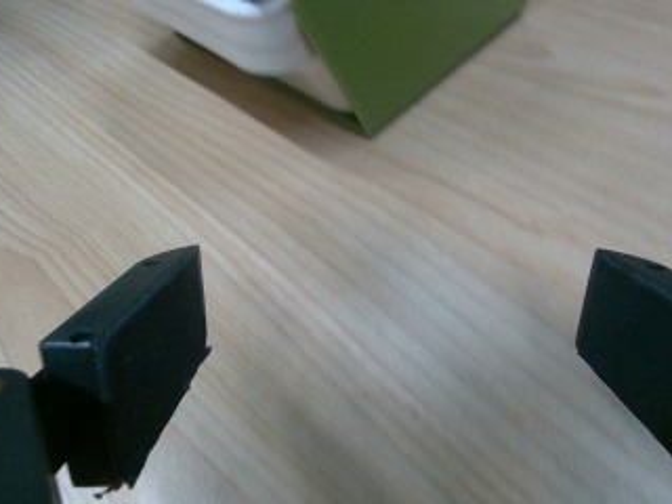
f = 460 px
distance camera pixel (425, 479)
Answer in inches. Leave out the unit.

4.3

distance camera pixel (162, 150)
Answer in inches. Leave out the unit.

7.3

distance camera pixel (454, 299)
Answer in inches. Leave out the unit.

5.4

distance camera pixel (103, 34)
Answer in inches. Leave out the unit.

9.6

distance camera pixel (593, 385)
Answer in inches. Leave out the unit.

4.7

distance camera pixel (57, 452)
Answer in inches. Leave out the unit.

2.5

